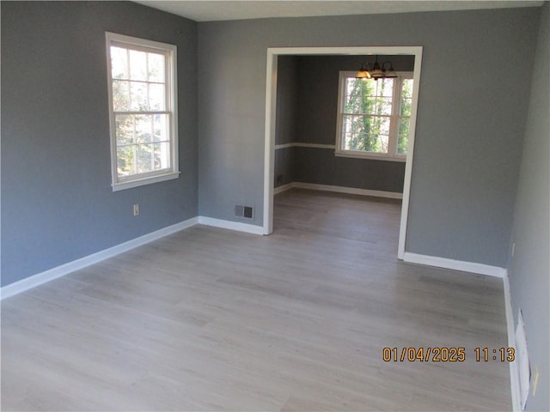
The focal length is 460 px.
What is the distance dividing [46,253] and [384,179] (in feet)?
18.6

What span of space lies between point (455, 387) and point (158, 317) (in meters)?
2.02

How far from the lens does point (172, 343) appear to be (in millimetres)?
2986

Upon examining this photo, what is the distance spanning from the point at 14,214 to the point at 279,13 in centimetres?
307

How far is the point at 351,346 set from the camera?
3027 millimetres

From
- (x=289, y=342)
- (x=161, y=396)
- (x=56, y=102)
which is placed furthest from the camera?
(x=56, y=102)

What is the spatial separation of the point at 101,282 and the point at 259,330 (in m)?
1.55

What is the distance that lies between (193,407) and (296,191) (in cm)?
602

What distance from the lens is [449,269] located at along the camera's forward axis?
4.53 m

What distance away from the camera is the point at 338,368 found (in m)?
2.77

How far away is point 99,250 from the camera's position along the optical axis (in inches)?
173

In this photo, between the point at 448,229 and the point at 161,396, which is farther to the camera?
the point at 448,229

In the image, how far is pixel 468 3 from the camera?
3902 mm

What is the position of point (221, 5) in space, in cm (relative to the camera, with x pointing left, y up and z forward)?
(51, 191, 438)

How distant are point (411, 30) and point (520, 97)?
1159 mm

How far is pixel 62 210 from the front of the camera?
3949 millimetres

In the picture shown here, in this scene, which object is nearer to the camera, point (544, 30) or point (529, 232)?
point (529, 232)

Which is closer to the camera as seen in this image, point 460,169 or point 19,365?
point 19,365

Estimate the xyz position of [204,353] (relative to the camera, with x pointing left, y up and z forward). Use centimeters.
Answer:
(44, -92, 288)

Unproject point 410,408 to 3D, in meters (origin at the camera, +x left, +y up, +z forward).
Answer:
(-0.71, -1.07, 2.42)

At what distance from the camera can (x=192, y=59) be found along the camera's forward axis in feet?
17.5

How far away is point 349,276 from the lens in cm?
426

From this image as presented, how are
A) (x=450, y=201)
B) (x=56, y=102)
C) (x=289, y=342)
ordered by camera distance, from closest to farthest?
(x=289, y=342) < (x=56, y=102) < (x=450, y=201)
